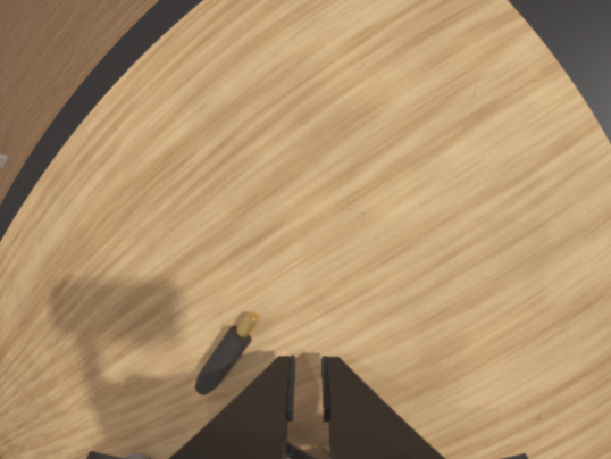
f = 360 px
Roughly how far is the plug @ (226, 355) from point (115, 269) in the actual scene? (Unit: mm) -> about 77 millimetres
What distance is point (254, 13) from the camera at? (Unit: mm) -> about 140 millimetres
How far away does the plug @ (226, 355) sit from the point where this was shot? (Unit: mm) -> about 138 millimetres
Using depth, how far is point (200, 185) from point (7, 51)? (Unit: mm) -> about 2574 millimetres
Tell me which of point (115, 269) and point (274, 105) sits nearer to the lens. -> point (274, 105)
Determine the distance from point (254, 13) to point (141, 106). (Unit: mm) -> about 70 millimetres
